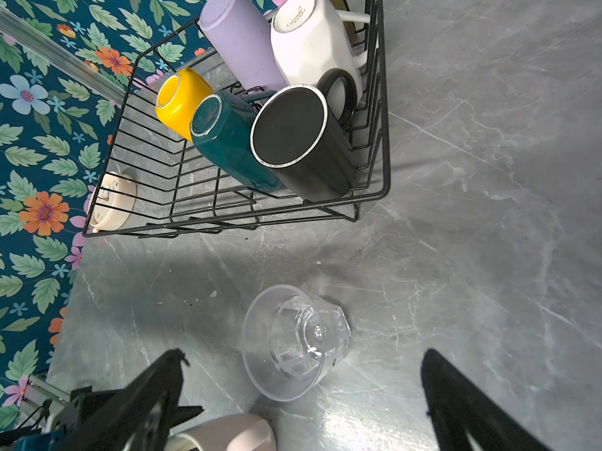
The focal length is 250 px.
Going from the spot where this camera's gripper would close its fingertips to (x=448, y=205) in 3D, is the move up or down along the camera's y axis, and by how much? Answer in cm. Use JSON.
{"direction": "up", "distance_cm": 6.7}

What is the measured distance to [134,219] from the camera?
54.7cm

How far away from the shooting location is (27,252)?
604 millimetres

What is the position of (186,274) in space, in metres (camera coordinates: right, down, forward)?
(-0.190, 0.076, 0.423)

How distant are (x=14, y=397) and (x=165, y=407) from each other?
0.83m

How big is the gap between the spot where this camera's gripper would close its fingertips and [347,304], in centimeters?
19.8

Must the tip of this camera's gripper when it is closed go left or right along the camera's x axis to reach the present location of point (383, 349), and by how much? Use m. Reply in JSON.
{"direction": "right", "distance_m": 0.084}

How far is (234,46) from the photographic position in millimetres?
287

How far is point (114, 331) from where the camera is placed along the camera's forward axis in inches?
18.97

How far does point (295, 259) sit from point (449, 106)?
0.806 ft

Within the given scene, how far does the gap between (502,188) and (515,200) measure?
0.01 meters

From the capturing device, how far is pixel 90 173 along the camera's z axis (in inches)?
28.41

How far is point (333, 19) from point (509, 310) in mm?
289

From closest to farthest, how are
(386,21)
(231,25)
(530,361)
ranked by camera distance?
1. (530,361)
2. (231,25)
3. (386,21)

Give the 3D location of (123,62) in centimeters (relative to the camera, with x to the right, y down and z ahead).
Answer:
(-48.6, -41.9, 67.5)

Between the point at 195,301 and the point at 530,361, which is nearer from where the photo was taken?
the point at 530,361

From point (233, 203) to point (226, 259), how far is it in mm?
84

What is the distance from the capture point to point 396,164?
295mm

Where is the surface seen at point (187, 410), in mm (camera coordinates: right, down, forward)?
(-109, 167, 248)

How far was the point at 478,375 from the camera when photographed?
0.711ft

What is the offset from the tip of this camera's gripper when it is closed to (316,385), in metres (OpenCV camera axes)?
(0.019, 0.115, 0.183)

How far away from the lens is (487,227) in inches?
9.38

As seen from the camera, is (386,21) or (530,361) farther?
(386,21)

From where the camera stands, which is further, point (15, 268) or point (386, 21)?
point (15, 268)

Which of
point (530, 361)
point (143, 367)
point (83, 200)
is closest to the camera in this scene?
point (530, 361)

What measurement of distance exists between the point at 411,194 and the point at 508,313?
13.0 cm

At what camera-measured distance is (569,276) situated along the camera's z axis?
20.4cm
